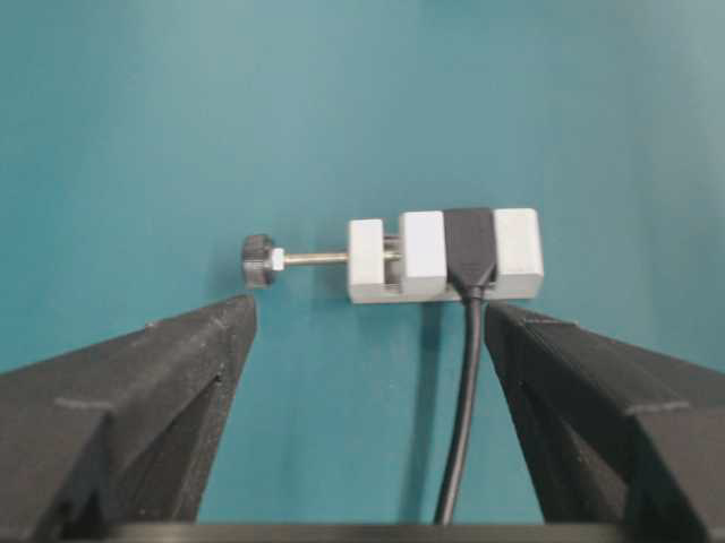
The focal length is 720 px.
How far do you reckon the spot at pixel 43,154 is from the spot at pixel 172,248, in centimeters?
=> approx. 7.0 cm
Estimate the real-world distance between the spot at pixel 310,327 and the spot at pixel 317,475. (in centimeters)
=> approx. 5.0 cm
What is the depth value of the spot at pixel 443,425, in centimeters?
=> approx. 23.2 cm
